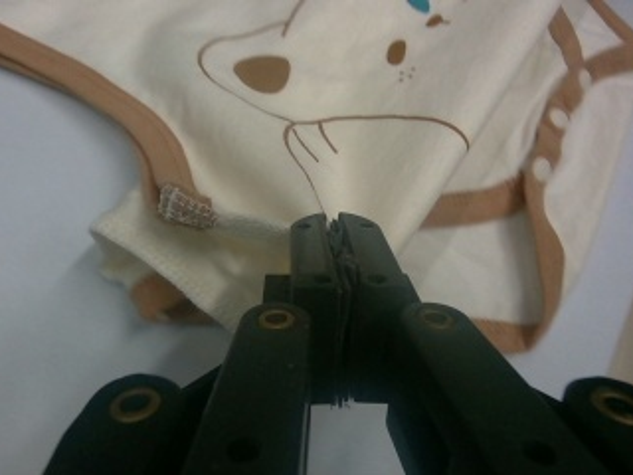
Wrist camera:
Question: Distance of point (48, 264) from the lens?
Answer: roughly 5.1 inches

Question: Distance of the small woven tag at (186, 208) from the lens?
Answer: roughly 4.2 inches

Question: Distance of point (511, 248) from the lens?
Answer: roughly 6.0 inches

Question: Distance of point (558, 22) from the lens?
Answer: roughly 8.0 inches

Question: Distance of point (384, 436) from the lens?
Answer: roughly 4.9 inches

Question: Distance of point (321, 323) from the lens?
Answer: roughly 3.1 inches

